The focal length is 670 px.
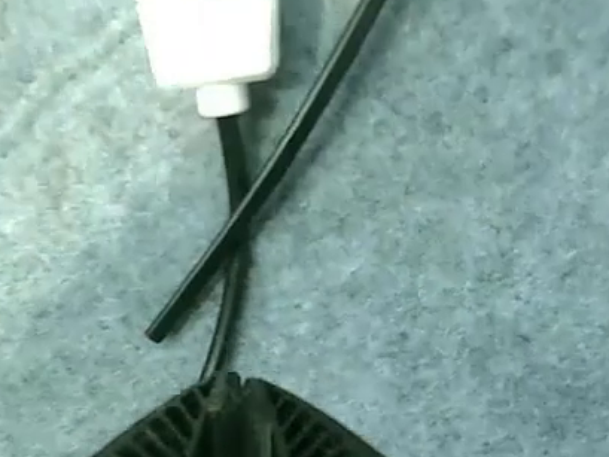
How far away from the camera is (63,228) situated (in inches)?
7.21

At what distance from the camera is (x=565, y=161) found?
179 millimetres

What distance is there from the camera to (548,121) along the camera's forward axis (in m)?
0.177

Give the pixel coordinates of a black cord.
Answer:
(233, 160)

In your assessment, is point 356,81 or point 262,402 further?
point 356,81

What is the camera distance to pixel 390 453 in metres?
0.198

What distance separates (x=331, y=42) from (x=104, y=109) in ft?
0.200

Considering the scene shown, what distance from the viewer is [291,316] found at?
0.188 meters

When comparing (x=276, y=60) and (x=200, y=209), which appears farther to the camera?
(x=200, y=209)

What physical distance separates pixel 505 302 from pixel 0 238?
0.140m

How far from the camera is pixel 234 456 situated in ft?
0.370

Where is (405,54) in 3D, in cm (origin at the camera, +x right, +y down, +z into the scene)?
(2.5, -4.4, 17.2)

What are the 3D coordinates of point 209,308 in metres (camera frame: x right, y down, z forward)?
(-0.027, 0.023, 0.188)

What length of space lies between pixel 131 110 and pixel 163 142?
0.036 ft

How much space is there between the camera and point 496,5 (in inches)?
6.70

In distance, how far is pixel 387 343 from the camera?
190 millimetres

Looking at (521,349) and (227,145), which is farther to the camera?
(521,349)

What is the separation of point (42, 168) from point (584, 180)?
14.4 centimetres
